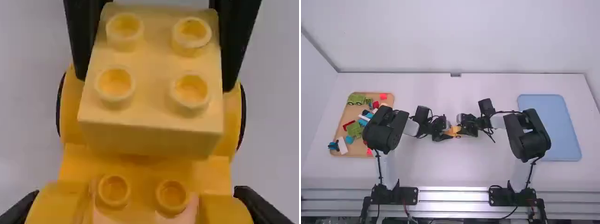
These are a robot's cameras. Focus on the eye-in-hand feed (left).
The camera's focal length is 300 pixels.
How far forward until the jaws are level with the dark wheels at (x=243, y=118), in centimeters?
1.7 centimeters
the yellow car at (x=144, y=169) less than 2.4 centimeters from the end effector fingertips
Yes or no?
Yes
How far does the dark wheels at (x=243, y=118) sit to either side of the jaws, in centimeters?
Right: 3.5 centimeters
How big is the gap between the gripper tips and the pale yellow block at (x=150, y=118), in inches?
1.5 inches
